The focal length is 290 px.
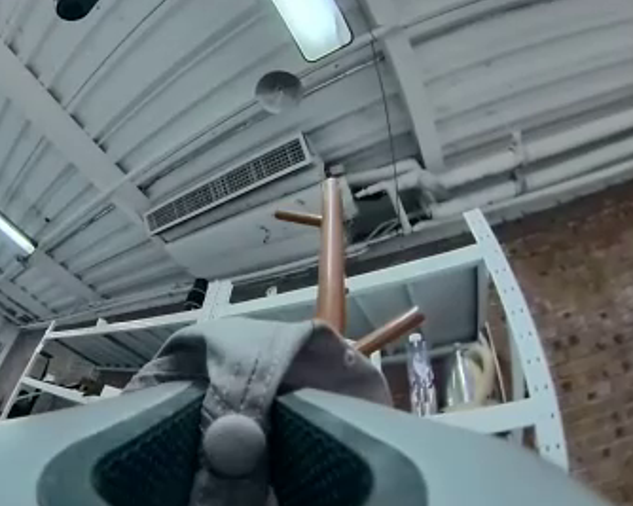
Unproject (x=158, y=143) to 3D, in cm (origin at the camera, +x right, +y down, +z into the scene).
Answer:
(-101.3, -74.4, 161.4)

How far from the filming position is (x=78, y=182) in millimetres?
1799

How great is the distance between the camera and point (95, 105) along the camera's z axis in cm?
136.4

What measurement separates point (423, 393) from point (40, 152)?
9.383 feet

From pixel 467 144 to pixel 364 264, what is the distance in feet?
3.095

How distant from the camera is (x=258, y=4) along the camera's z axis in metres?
1.095

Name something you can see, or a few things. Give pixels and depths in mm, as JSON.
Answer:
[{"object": "pole", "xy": [330, 253], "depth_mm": 372}]

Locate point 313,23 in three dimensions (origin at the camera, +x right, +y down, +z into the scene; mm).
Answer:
(35, -818, 881)

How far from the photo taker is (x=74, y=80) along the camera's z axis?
121.5 cm

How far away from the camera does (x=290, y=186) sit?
1586 mm

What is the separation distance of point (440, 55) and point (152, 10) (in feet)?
4.889

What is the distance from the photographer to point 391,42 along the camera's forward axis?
43.55 inches

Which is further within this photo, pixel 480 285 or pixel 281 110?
pixel 281 110

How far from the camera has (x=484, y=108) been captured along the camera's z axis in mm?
1484

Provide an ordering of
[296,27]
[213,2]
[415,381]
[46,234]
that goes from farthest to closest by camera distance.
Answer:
[46,234] → [213,2] → [296,27] → [415,381]

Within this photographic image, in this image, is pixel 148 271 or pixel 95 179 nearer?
pixel 95 179

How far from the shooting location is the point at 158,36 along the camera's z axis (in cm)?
114.0

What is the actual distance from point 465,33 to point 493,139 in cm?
63.6
